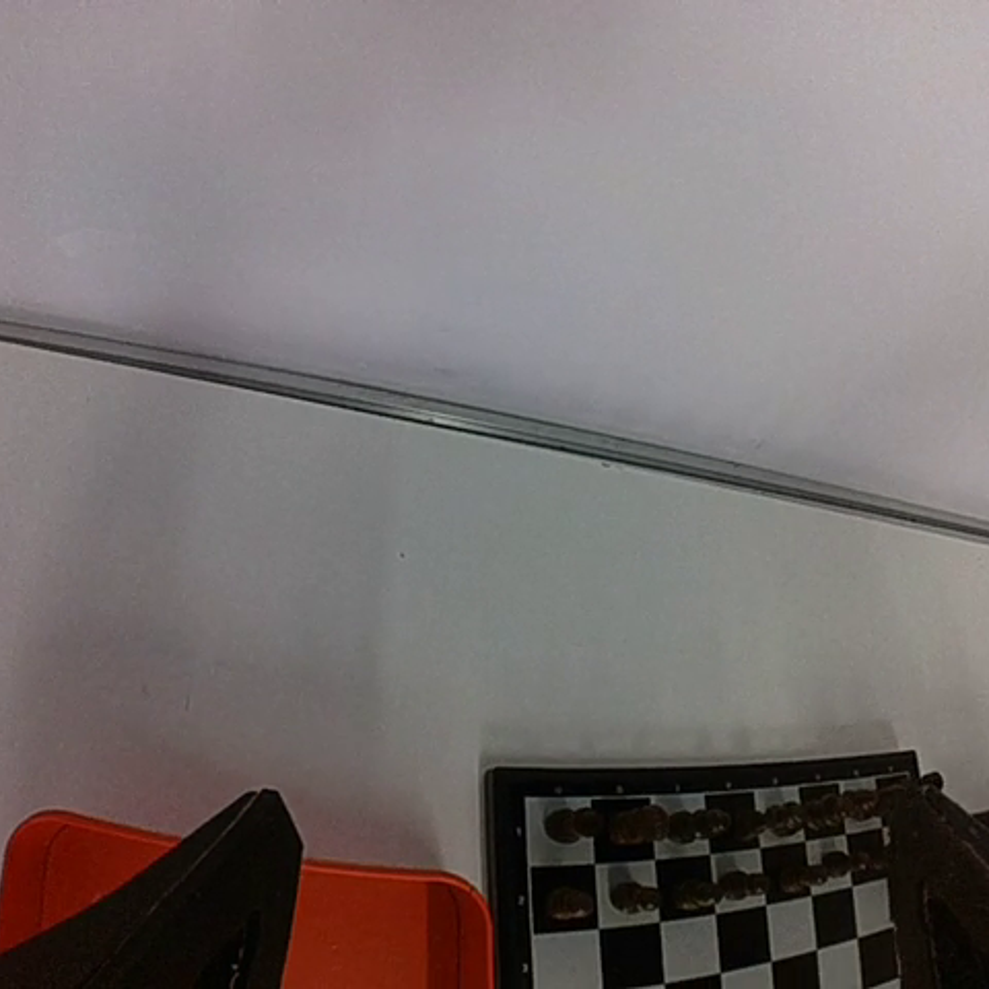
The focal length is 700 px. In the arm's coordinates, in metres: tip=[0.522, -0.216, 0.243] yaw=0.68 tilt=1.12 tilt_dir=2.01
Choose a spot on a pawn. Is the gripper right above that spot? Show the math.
Pawn: pixel (631, 897)
Going straight down, the gripper lands at: (378, 876)
Gap right in the image ≈ 0.117 m
Gap up in the image ≈ -0.002 m
Image right, in the arm's axes = (cos(yaw), sin(yaw)) = (cos(0.68), sin(0.68)) = (0.778, 0.629)
Image up, in the arm's axes = (-sin(yaw), cos(yaw)) = (-0.629, 0.778)
Move = gap right · image right + gap up · image up = 0.117 · (0.778, 0.629) + (-0.002) · (-0.629, 0.778) = (0.092, 0.072) m
Target = tip + move = (0.522, -0.216) + (0.092, 0.072) = (0.614, -0.144) m
Distance to move = √(0.092² + 0.072²) = 0.117 m
Lined up (within 0.02 m)? 0.117 ≥ 0.02, so no
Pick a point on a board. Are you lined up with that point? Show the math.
Board: pixel (827, 936)
Going straight down, the gripper lands at: (378, 876)
Gap right in the image ≈ 0.245 m
Gap up in the image ≈ -0.031 m
Image right, in the arm's axes = (cos(yaw), sin(yaw)) = (cos(0.68), sin(0.68)) = (0.778, 0.629)
Image up, in the arm's axes = (-sin(yaw), cos(yaw)) = (-0.629, 0.778)
Move = gap right · image right + gap up · image up = 0.245 · (0.778, 0.629) + (-0.031) · (-0.629, 0.778) = (0.210, 0.130) m
Target = tip + move = (0.522, -0.216) + (0.210, 0.130) = (0.732, -0.086) m
Distance to move = √(0.210² + 0.130²) = 0.247 m
Lined up (within 0.02 m)? 0.247 ≥ 0.02, so no
